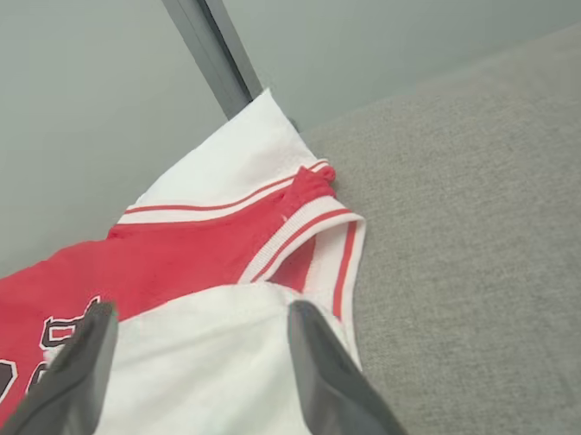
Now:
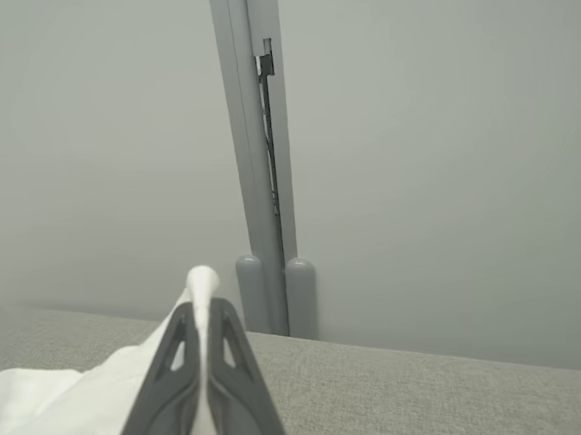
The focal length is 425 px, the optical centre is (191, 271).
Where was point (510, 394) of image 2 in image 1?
[452, 66]
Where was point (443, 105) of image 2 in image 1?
out of view
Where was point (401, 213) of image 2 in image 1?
[347, 28]
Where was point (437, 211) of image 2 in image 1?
[377, 10]
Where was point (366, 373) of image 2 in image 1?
[342, 110]
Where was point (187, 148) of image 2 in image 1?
[143, 57]
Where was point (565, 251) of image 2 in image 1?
out of view
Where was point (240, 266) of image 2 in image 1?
hidden
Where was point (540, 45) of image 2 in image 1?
out of view
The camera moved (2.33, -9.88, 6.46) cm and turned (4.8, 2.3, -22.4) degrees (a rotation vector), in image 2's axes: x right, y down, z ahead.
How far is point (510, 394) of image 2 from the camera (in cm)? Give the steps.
In image 1: (452, 66)
Lens distortion: too large to triangulate
Depth ≈ 20.8 cm
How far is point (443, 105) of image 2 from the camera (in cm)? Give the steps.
In image 1: out of view, so can't triangulate
Depth ≈ 40.9 cm
